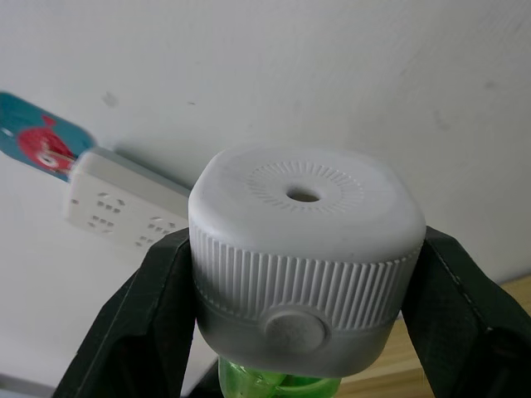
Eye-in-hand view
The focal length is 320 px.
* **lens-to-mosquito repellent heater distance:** 0.064 metres
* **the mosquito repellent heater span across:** 0.050 metres
